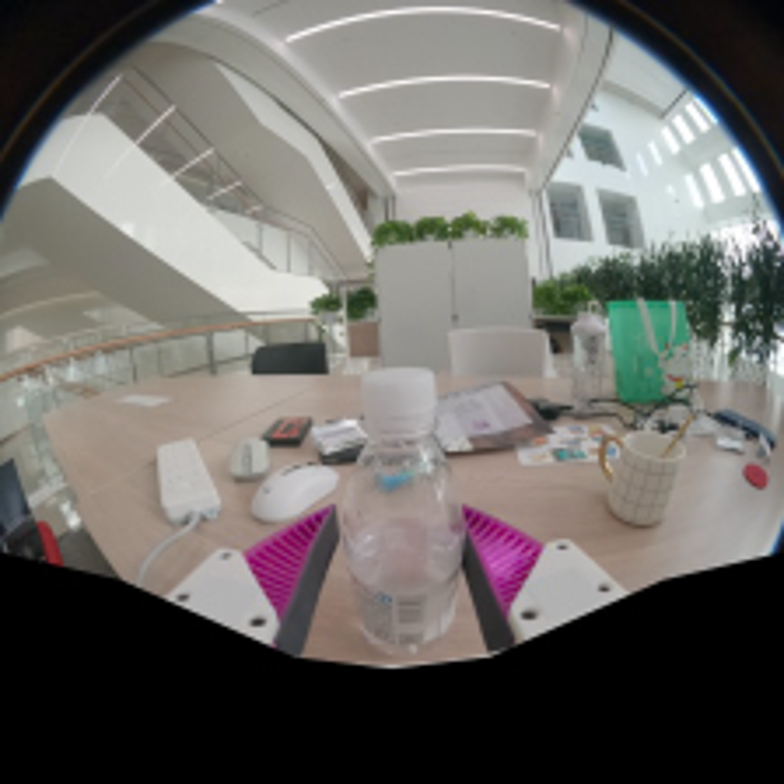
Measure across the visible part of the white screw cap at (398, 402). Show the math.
Real size ≈ 2.8 cm
Endpoints: (366, 405), (436, 399)
Size in the image = √((436 - 366)² + (405 - 399)²) = 70 px
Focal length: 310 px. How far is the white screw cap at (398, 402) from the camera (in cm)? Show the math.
Distance = focal length × real size / size in the image = 310 × 2.8 / 70 = 12.4 cm
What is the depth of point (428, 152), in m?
5.185
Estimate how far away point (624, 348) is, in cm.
56.2
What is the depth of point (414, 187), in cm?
647.9
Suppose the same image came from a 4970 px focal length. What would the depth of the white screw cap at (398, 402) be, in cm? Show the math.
Distance = focal length × real size / size in the image = 4970 × 2.8 / 70 = 198.8 cm
